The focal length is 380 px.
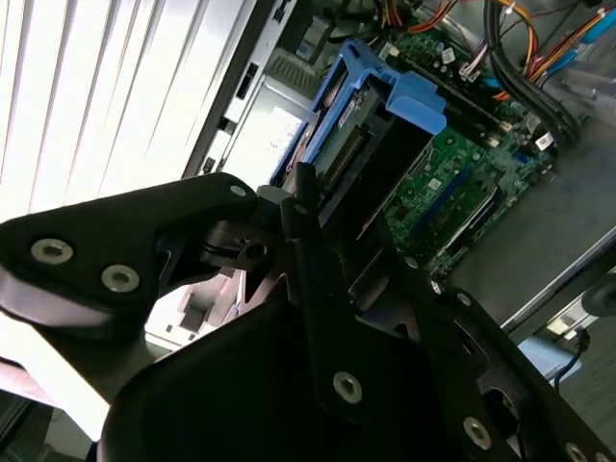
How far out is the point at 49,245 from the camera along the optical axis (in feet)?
0.221

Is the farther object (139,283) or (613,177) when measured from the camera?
(613,177)

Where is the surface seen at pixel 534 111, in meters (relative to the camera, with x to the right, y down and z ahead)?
(0.209, -0.108, 0.347)

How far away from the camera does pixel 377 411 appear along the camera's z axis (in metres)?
0.066

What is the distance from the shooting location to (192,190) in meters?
0.100

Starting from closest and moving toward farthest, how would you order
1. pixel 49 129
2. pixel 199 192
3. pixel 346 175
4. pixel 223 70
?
pixel 199 192, pixel 346 175, pixel 223 70, pixel 49 129

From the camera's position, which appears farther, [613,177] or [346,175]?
[613,177]

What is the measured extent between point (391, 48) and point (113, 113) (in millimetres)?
323

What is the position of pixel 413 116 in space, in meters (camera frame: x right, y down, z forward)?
(0.033, -0.035, 0.120)

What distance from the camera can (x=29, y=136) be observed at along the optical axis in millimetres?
463

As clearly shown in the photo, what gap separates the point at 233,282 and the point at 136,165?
208 mm

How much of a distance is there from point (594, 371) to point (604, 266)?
6.912 feet

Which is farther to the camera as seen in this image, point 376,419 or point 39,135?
point 39,135

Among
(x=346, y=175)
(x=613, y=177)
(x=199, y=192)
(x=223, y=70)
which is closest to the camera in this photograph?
(x=199, y=192)

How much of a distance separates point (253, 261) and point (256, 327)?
0.132ft

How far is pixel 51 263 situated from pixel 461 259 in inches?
20.41

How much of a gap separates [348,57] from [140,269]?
12.6cm

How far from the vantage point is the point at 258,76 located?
26.3 cm

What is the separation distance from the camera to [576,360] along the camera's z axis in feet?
1.786

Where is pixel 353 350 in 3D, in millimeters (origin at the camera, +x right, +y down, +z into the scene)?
(9, 24, 74)

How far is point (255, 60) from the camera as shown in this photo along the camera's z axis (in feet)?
0.842

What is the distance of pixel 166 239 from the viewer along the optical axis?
8.7cm

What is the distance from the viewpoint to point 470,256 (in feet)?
1.649
